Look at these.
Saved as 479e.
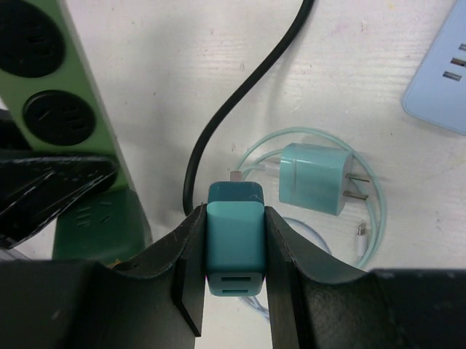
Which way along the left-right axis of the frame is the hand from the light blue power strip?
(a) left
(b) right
a
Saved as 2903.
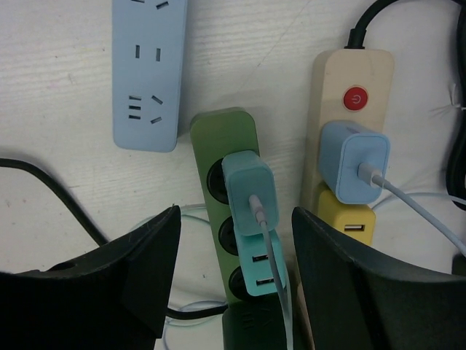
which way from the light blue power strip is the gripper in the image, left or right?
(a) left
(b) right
b
